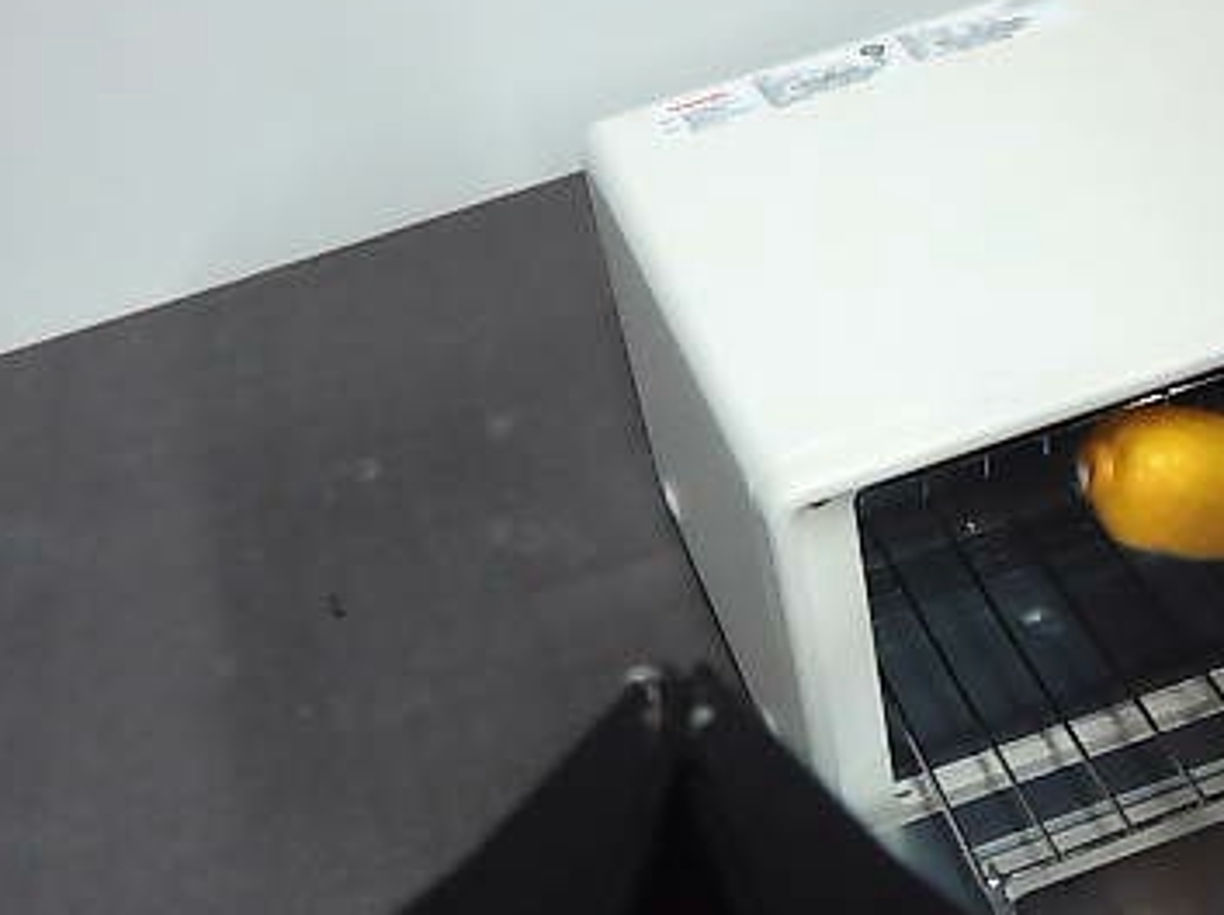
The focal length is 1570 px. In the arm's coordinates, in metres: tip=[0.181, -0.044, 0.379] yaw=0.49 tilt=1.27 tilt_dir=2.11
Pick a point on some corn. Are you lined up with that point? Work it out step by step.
Corn: pixel (1204, 483)
Going straight down, the gripper lands: below the image
Offset right in the image ≈ 0.101 m
Offset up in the image ≈ 0.213 m
Image right, in the arm's axes = (cos(yaw), sin(yaw)) = (cos(0.49), sin(0.49)) = (0.882, 0.471)
Image up, in the arm's axes = (-sin(yaw), cos(yaw)) = (-0.471, 0.882)
Move = offset right * image right + offset up * image up = 0.101 * (0.882, 0.471) + 0.213 * (-0.471, 0.882) = (-0.011, 0.235) m
Target = tip + move = (0.181, -0.044) + (-0.011, 0.235) = (0.170, 0.191) m
Distance to move = sqrt((-0.011)^2 + 0.235^2) = 0.235 m
Lined up (within 0.02 m)? 0.235 >= 0.02, so no
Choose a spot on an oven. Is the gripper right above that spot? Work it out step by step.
Oven: pixel (1104, 192)
Going straight down, the gripper lands: below the image
Offset right in the image ≈ 0.099 m
Offset up in the image ≈ 0.315 m
Image right, in the arm's axes = (cos(yaw), sin(yaw)) = (cos(0.49), sin(0.49)) = (0.882, 0.471)
Image up, in the arm's axes = (-sin(yaw), cos(yaw)) = (-0.471, 0.882)
Move = offset right * image right + offset up * image up = 0.099 * (0.882, 0.471) + 0.315 * (-0.471, 0.882) = (-0.061, 0.324) m
Target = tip + move = (0.181, -0.044) + (-0.061, 0.324) = (0.120, 0.280) m
Distance to move = sqrt((-0.061)^2 + 0.324^2) = 0.330 m
Lined up (within 0.02 m)? 0.330 >= 0.02, so no
